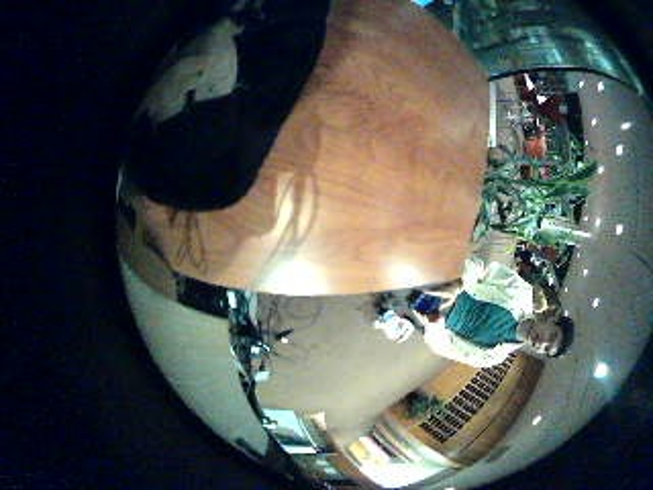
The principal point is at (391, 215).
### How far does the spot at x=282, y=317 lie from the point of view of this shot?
76.6 centimeters

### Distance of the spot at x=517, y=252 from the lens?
392.3 centimeters

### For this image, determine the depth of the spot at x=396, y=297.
52.8 centimeters

